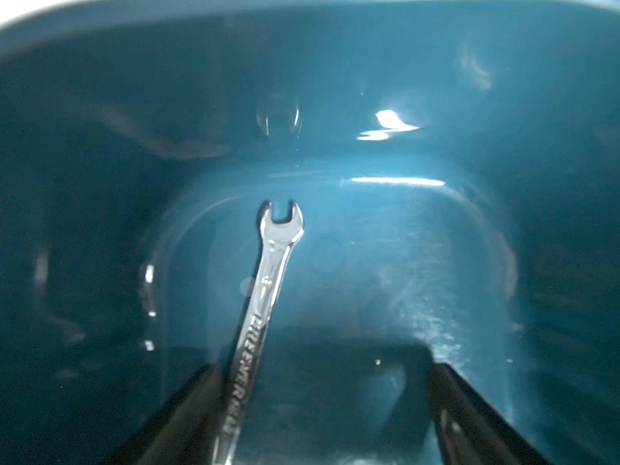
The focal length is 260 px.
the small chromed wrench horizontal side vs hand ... left
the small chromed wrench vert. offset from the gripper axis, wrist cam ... up 41 millimetres
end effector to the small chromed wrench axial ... 23 millimetres
